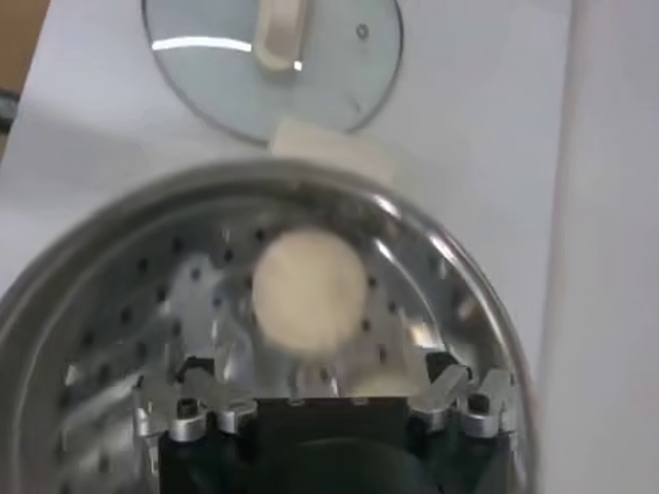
Looking at this photo, is the surface at 86,183 farther from the camera than the surface at 287,471?
Yes
How far does the camera sit from the surface at 554,109? Use centimetres. Leave out the unit.
57.3
What's the spatial distance between the surface at 287,471 and the surface at 356,286? Use centimetres. Leave out the unit.
13.3
Looking from the camera, how much further away is the surface at 524,89 than the surface at 403,301? Use centimetres. Leave out the unit.
26.4
Tell me which of the surface at 632,436 and the surface at 356,286 is more distant from the lens.
surface at 632,436
In three-dimensional space, how far apart are the surface at 86,183 and the surface at 524,89? Use centimetres. Leave out the unit.
51.4
